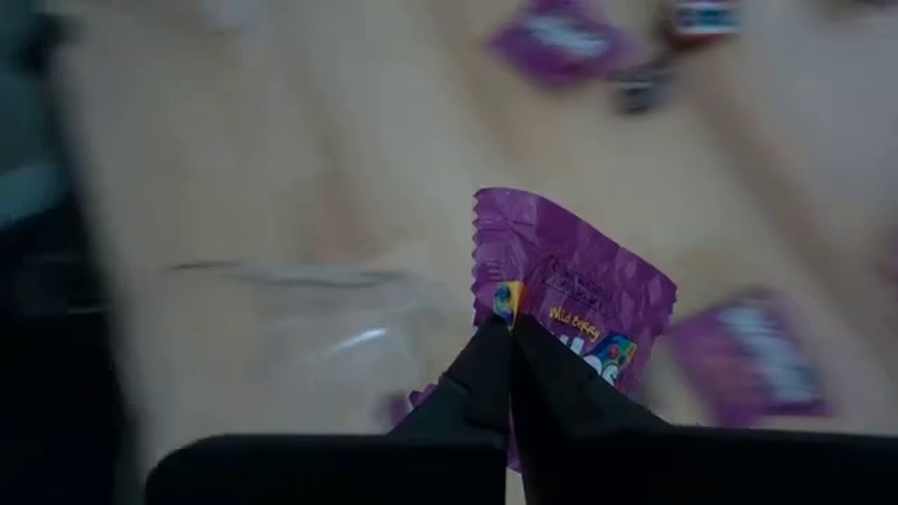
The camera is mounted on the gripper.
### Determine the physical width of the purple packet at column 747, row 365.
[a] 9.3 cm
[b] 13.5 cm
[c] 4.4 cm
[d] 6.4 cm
d

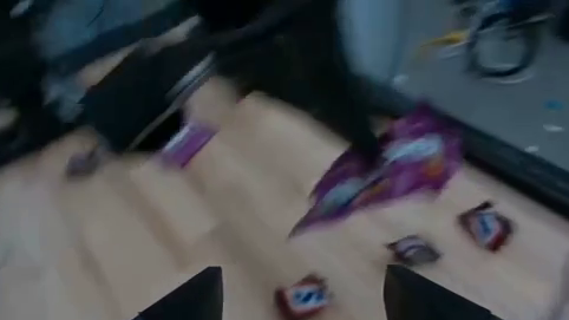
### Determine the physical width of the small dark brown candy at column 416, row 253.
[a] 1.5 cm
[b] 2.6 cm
b

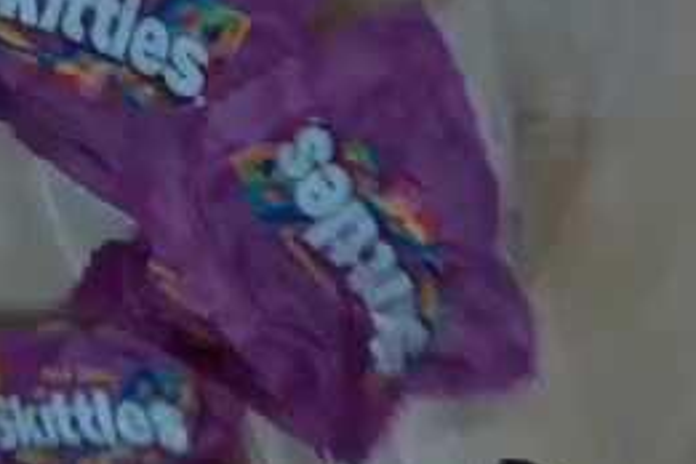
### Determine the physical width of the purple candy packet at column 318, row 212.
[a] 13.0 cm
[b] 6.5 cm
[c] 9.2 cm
b

